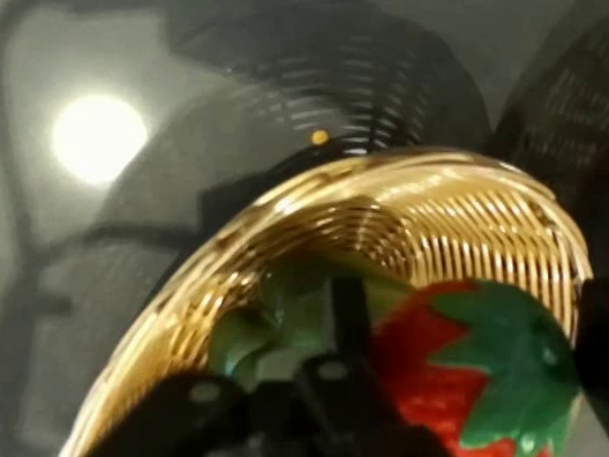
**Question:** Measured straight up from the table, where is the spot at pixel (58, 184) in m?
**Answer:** The spot at pixel (58, 184) is 0.00 metres above the table.

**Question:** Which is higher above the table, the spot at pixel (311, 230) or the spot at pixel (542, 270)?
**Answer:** The one that's higher is the spot at pixel (542, 270).

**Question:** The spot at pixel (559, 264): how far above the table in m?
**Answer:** Relative to the table, the height of the spot at pixel (559, 264) is 0.05 metres.

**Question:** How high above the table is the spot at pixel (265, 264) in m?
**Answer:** The spot at pixel (265, 264) is 0.03 metres above the table.

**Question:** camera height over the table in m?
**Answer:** The lens's height over the table is 0.27 metres.

